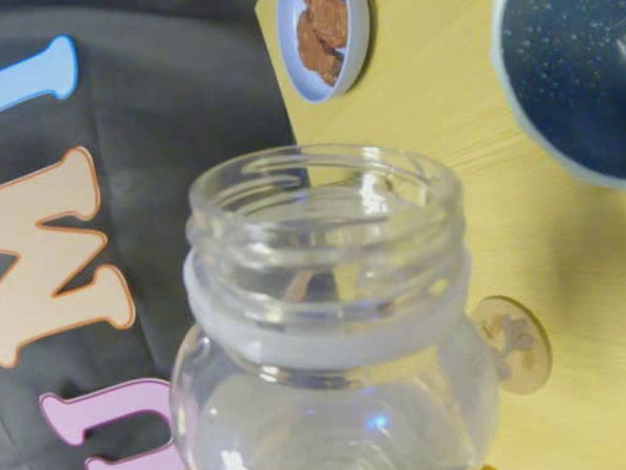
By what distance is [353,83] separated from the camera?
1.263ft

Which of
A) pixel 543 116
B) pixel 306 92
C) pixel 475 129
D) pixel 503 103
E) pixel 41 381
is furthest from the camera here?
pixel 41 381

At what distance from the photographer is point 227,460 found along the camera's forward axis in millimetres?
69

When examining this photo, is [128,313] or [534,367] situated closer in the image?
[534,367]

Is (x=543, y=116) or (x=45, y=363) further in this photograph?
(x=45, y=363)

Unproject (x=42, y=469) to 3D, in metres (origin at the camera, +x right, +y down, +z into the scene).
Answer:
(-0.563, 0.499, 0.545)

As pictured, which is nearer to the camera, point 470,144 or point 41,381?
point 470,144

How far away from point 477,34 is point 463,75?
3.7cm

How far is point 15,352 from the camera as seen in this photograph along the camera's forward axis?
0.56 m

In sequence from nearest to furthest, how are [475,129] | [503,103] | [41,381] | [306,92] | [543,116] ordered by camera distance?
[543,116] < [503,103] < [475,129] < [306,92] < [41,381]

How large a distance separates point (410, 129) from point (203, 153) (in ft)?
1.43

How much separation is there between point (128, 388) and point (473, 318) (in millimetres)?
600

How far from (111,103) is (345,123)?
1.509ft

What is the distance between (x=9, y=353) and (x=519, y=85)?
0.81 metres

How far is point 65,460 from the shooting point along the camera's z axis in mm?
563

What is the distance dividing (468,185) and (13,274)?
705 mm

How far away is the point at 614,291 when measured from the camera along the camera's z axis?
0.18 meters

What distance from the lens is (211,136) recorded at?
0.67 meters

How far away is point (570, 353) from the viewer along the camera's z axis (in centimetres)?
21.2

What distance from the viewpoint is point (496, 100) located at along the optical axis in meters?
0.23

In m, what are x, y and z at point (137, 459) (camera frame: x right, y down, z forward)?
(-0.346, 0.466, 0.605)

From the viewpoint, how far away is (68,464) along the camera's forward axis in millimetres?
564

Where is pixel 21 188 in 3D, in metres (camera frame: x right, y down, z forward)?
(-0.510, -0.116, 0.579)
